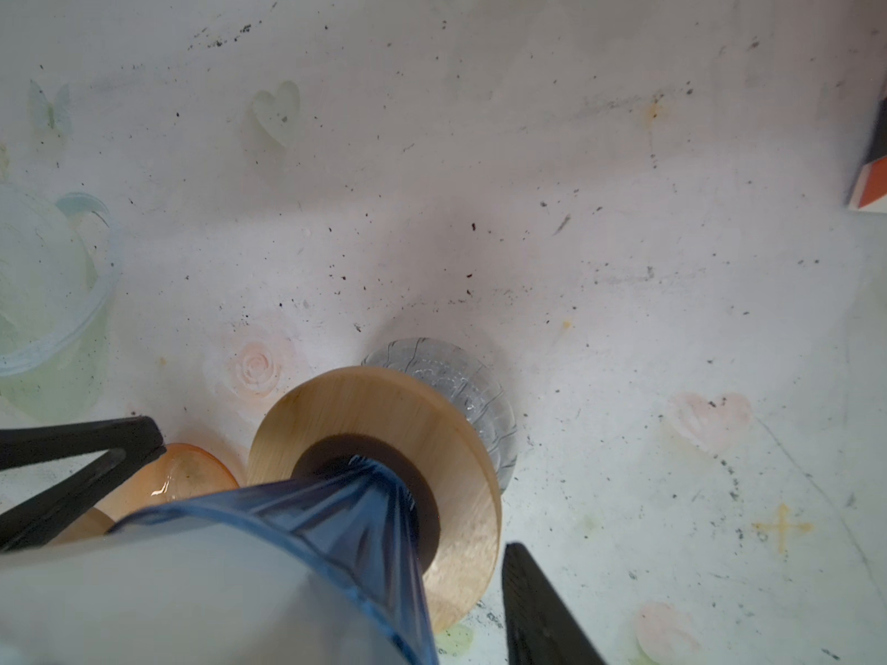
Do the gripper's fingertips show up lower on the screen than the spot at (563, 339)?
Yes.
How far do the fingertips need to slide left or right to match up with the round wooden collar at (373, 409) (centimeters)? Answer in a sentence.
Centering the tool tip on the round wooden collar at (373, 409) calls for a sideways translation of 1.7 centimeters to the left.
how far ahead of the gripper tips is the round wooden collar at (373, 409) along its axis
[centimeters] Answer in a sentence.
The forward distance from the fingertips along the tool axis to the round wooden collar at (373, 409) is 4.4 centimeters.
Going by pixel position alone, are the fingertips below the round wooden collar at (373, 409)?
Yes.
